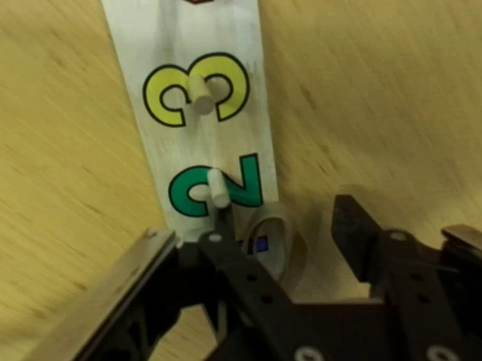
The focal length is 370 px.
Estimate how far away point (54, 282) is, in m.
0.194
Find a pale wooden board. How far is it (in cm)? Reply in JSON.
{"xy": [168, 31], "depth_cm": 13.9}
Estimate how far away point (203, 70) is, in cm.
14.8
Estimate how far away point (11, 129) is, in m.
0.152
